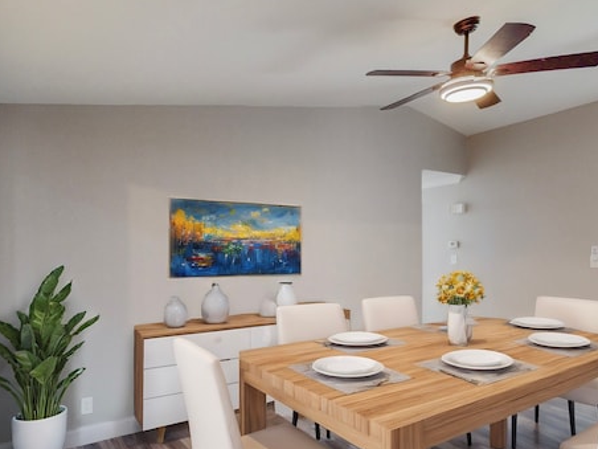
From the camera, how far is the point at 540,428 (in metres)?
3.02

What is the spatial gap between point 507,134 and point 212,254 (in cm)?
350

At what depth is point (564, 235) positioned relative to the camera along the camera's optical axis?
430 centimetres

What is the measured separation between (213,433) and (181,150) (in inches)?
90.8

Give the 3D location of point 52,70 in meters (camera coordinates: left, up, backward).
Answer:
(1.30, 0.80, -2.26)

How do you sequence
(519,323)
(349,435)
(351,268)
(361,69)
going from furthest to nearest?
1. (351,268)
2. (361,69)
3. (519,323)
4. (349,435)

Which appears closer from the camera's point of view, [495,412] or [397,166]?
[495,412]

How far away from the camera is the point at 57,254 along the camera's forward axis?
2.74 m

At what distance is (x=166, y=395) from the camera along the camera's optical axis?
2.77m

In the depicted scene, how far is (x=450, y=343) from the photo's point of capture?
2.17m

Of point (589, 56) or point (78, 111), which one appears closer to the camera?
point (589, 56)

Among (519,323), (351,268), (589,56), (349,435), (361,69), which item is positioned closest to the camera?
(349,435)

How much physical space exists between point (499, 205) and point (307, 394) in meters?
4.14

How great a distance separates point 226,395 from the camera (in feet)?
4.33

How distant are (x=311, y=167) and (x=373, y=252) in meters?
1.07

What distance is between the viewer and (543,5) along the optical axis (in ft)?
8.26

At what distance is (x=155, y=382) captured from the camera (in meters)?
2.73

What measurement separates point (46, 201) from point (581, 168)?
14.9ft

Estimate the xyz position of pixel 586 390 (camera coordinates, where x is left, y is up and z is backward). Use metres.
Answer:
(-1.66, -0.96, -2.51)

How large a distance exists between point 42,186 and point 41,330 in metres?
0.95

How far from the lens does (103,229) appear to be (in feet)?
9.50

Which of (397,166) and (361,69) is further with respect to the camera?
(397,166)

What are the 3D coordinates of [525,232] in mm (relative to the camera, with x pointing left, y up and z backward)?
(-2380, -92, -4631)
